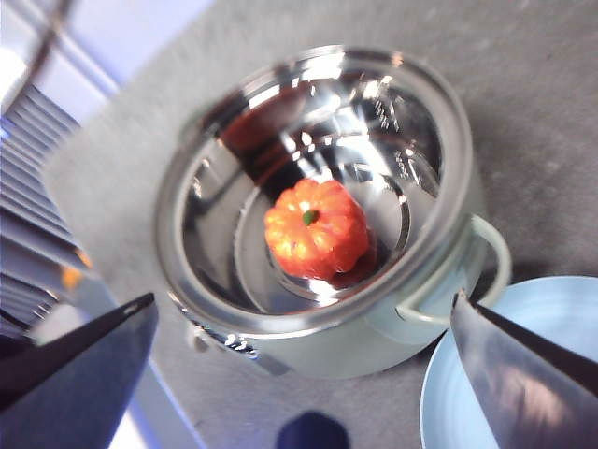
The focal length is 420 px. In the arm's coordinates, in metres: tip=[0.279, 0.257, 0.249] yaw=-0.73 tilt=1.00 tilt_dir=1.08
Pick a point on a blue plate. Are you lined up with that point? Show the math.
Blue plate: pixel (557, 308)
Spot straight below the gripper: (408, 424)
Error right in the picture ≈ 0.119 m
Error up in the picture ≈ 0.069 m
Picture right, in the arm's axes = (cos(yaw), sin(yaw)) = (cos(-0.73), sin(-0.73)) = (0.745, -0.667)
Picture up, in the arm's axes = (-sin(yaw), cos(yaw)) = (0.667, 0.745)
Move = error right × picture right + error up × picture up = 0.119 × (0.745, -0.667) + 0.069 × (0.667, 0.745) = (0.135, -0.028) m
New position = tip + move = (0.279, 0.257) + (0.135, -0.028) = (0.414, 0.229) m
Distance to move = √(0.135² + (-0.028)²) = 0.138 m
Lined up (within 0.02 m)? 0.138 ≥ 0.02, so no
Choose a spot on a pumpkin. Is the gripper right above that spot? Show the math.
Pumpkin: pixel (316, 228)
Spot straight below the gripper: (408, 424)
Error right in the picture ≈ -0.036 m
Error up in the picture ≈ 0.113 m
Picture right, in the arm's axes = (cos(yaw), sin(yaw)) = (cos(-0.73), sin(-0.73)) = (0.745, -0.667)
Picture up, in the arm's axes = (-sin(yaw), cos(yaw)) = (0.667, 0.745)
Move = error right × picture right + error up × picture up = -0.036 × (0.745, -0.667) + 0.113 × (0.667, 0.745) = (0.049, 0.108) m
New position = tip + move = (0.279, 0.257) + (0.049, 0.108) = (0.328, 0.365) m
Distance to move = √(0.049² + 0.108²) = 0.119 m
Lined up (within 0.02 m)? 0.119 ≥ 0.02, so no
